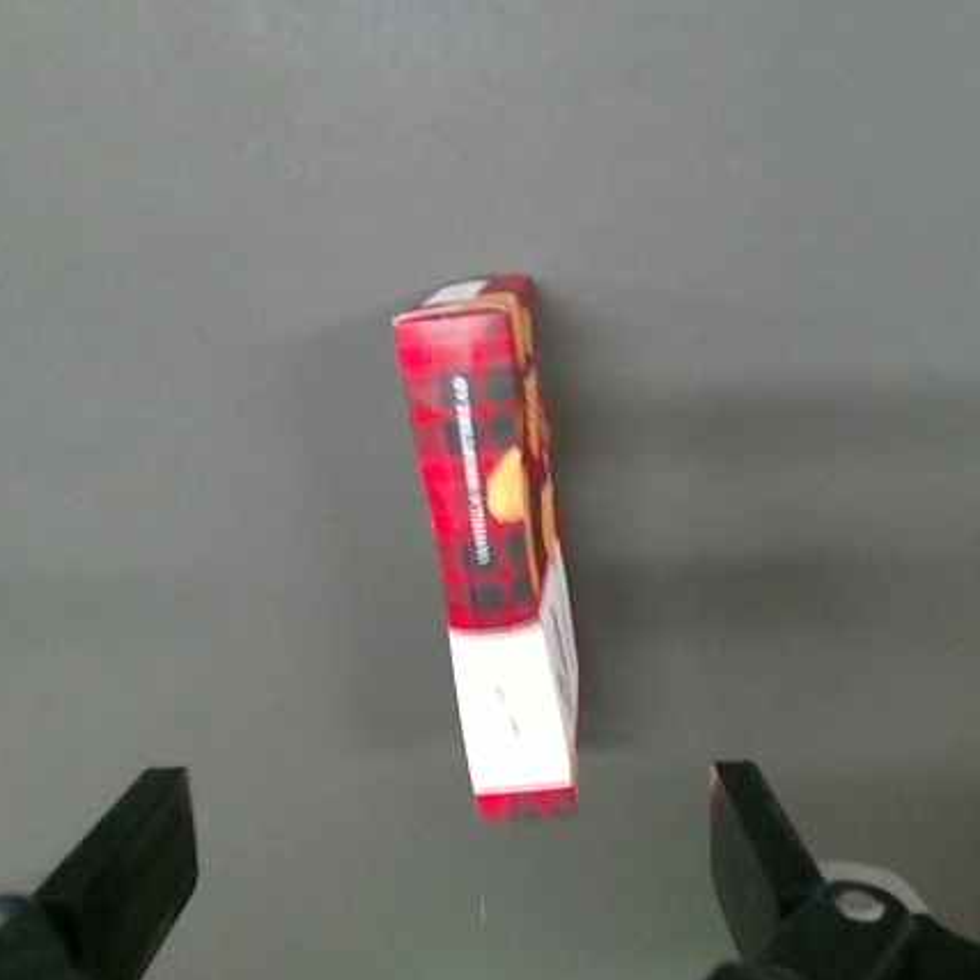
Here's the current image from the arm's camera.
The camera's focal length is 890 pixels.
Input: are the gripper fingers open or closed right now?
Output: They're open, with a wide gap between them.
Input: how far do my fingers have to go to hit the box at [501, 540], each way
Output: Right: 0.9 centimetres, up: 0.6 centimetres and forward: 16.0 centimetres.
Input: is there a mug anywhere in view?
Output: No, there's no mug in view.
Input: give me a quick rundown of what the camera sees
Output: A narrow red plaid carton with a white section and pictures of food on it sits on a plain grey surface. Two dark gripper fingers show at the bottom left and bottom right corners. Nothing else is lying around it.
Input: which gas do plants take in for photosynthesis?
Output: Carbon dioxide
